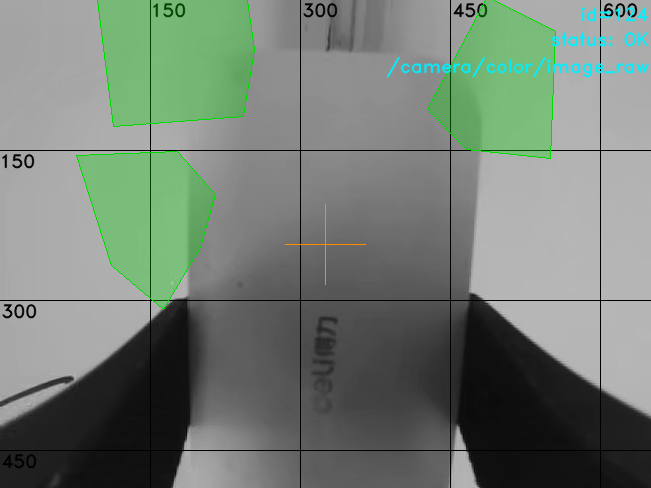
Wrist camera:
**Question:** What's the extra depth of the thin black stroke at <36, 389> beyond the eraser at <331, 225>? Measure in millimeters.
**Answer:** 151 millimetres

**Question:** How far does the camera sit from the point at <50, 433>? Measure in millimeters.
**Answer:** 68 millimetres

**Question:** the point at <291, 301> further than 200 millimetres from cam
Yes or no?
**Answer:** no

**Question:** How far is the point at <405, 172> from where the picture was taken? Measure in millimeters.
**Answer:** 108 millimetres

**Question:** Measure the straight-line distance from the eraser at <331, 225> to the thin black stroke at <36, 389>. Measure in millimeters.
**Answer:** 231 millimetres

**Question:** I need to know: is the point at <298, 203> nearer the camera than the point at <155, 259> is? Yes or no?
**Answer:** yes

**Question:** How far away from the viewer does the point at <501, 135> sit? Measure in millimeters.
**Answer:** 263 millimetres

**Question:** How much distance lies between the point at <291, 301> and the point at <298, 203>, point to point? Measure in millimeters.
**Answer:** 22 millimetres

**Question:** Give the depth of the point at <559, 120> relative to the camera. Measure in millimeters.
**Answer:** 265 millimetres

